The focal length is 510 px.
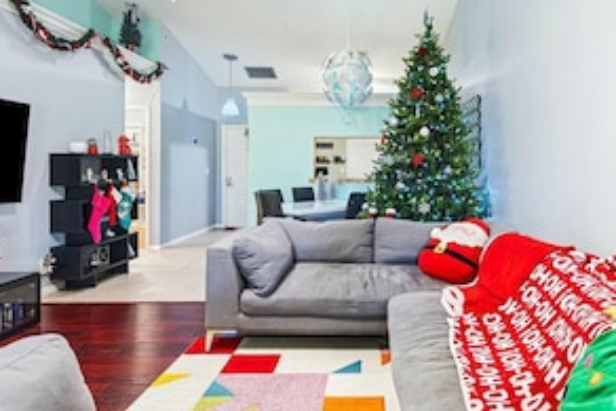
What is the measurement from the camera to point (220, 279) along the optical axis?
3190mm

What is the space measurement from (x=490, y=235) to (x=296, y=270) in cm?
136

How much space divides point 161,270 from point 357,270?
323 centimetres

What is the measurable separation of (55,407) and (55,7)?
519cm

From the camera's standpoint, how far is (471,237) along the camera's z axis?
325 centimetres

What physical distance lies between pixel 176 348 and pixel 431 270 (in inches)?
66.0

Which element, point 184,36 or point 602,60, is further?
point 184,36

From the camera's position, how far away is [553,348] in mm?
1460

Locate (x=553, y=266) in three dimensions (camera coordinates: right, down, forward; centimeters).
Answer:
(98, 24, 189)

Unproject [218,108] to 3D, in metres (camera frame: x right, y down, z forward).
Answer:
(-1.67, -1.94, 10.47)

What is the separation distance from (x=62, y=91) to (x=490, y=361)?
467 cm

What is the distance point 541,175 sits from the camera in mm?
2815

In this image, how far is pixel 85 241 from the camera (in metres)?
5.14

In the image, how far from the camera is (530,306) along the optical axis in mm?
1889

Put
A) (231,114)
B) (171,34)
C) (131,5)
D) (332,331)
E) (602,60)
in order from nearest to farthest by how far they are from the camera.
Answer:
(602,60) → (332,331) → (131,5) → (171,34) → (231,114)

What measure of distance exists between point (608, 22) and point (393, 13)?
4768 millimetres

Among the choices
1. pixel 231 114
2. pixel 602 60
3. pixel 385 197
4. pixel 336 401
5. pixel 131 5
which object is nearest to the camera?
pixel 602 60

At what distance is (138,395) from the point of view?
262 cm

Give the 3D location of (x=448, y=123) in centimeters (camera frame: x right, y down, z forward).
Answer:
(124, -71, 426)

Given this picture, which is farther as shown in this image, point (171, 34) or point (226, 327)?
point (171, 34)

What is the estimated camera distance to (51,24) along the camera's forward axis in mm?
4856

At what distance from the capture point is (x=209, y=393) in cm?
257

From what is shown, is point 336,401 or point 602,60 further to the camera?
point 336,401
